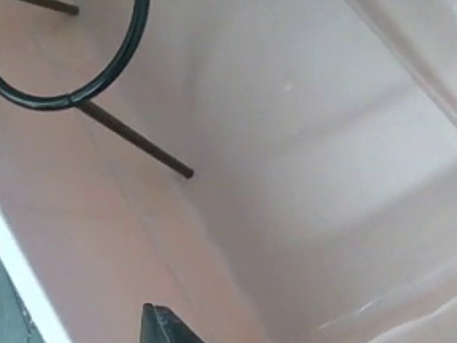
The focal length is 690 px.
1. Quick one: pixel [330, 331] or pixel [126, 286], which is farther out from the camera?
The farther one is pixel [330, 331].
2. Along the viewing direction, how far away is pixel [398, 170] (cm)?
It's about 35.1 cm away.
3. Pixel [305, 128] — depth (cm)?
Roughly 36.3 cm.
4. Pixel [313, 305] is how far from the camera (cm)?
35.8 cm from the camera.
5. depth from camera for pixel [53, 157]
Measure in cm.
I'd say 30.3 cm.
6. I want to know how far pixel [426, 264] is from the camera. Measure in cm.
About 34.6 cm.
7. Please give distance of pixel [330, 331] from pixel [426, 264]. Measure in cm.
Roughly 5.4 cm in a straight line.
